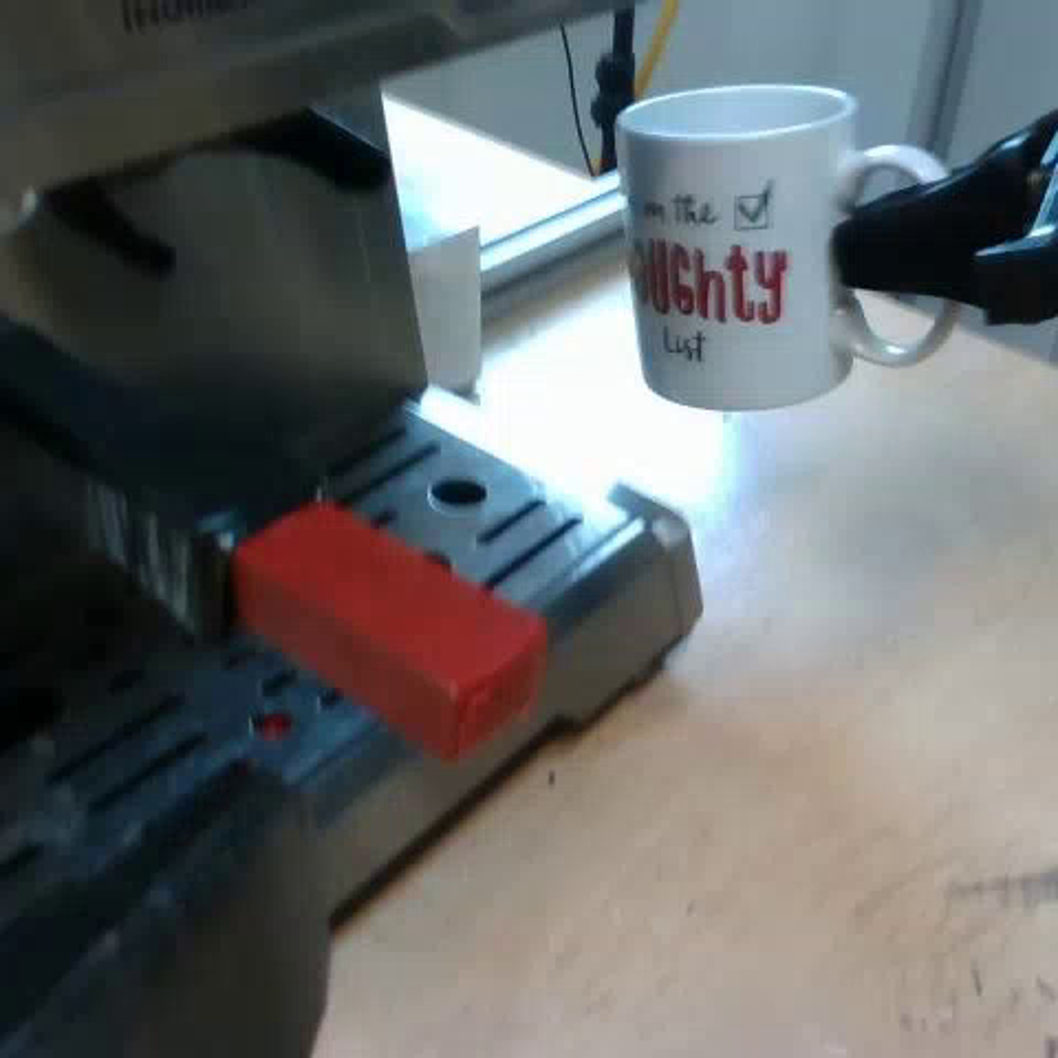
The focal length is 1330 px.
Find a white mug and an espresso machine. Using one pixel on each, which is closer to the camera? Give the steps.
White mug: pixel (743, 177), depth ≈ 42.0 cm
Espresso machine: pixel (283, 611), depth ≈ 19.8 cm
Depths: 19.8 < 42.0
Closer to the camera: espresso machine
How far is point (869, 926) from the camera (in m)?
0.391
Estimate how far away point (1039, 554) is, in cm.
54.7
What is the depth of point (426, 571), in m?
0.201
